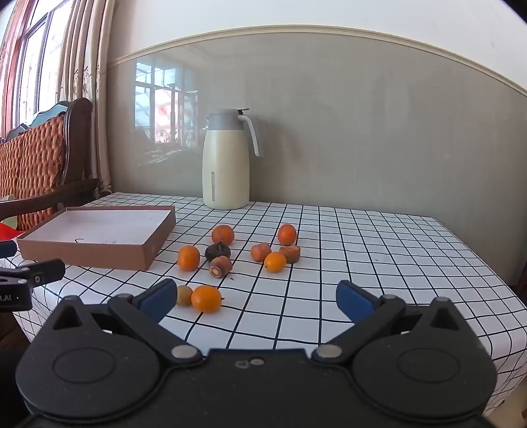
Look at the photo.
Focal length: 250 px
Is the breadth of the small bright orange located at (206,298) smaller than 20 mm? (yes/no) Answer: No.
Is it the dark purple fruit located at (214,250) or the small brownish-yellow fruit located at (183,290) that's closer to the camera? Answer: The small brownish-yellow fruit.
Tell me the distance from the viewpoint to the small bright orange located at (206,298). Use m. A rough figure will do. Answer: 0.28 m.
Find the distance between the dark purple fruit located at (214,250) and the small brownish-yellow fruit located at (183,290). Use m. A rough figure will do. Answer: 0.11 m.
